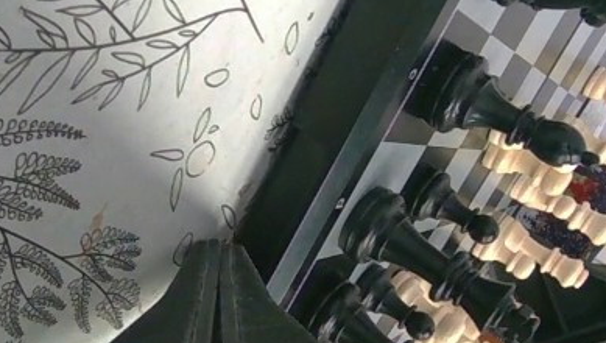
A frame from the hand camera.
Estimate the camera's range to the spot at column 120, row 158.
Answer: Maybe 0.107 m.
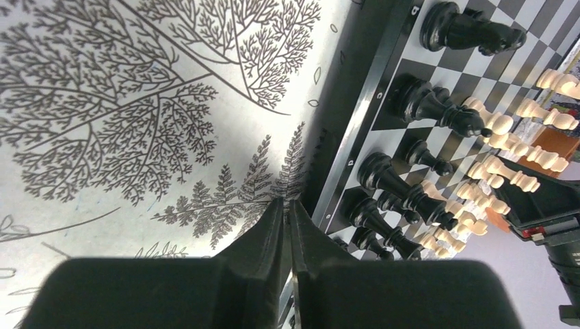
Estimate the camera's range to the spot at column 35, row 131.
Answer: Maybe 0.072 m.
